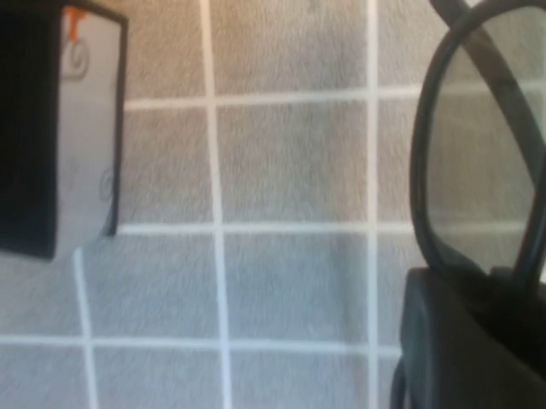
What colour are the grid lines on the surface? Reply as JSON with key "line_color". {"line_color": "white"}
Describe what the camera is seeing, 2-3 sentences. A close, blurry view of a grey surface marked with a grid of lines. A black boxy object with a pale side panel sits at the upper left. On the right there's a dark looped shape, with a dark grey object below it.
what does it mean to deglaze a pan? Loosening browned bits with liquid
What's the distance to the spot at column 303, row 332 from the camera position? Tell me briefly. The camera is 0.170 m from the spot at column 303, row 332.
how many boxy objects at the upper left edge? Just one
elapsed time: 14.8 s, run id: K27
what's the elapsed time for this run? 14.8 s
